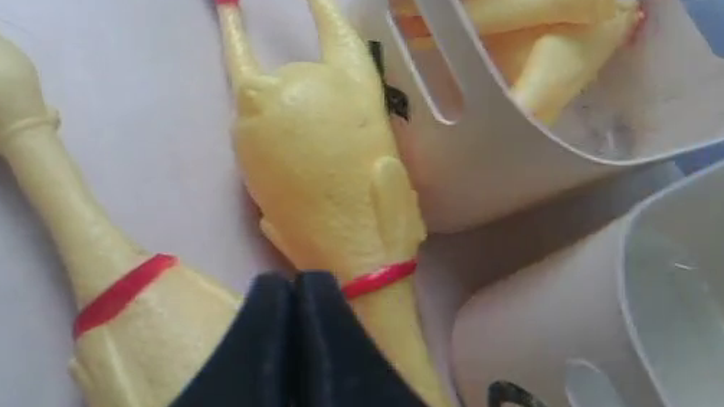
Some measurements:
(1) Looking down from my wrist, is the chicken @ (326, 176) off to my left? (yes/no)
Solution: No
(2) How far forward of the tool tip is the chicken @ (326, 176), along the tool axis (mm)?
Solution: 209 mm
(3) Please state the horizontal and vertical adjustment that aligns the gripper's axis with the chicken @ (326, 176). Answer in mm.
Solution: 19 mm to the right; 65 mm down
